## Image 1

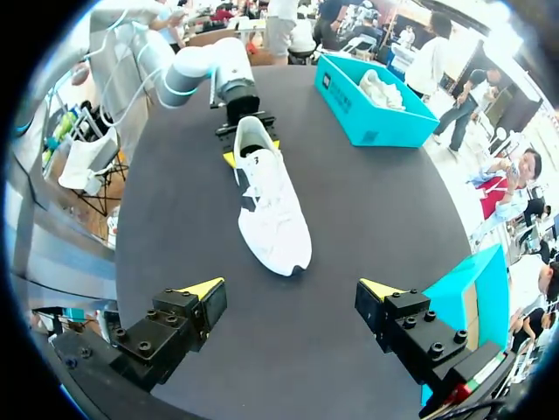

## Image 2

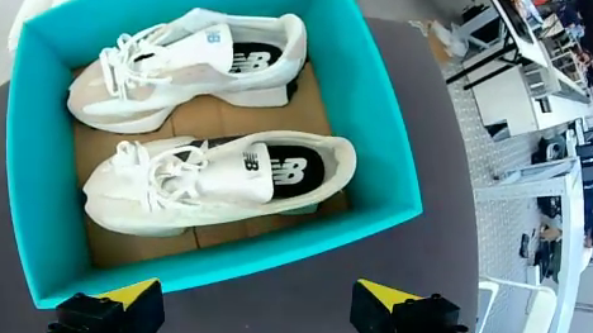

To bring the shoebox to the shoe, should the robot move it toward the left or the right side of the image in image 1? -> left
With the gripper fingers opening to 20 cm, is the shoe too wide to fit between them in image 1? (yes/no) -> no
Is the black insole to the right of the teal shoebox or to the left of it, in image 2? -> right
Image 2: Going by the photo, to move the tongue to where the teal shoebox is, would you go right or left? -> left
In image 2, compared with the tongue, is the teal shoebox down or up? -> up
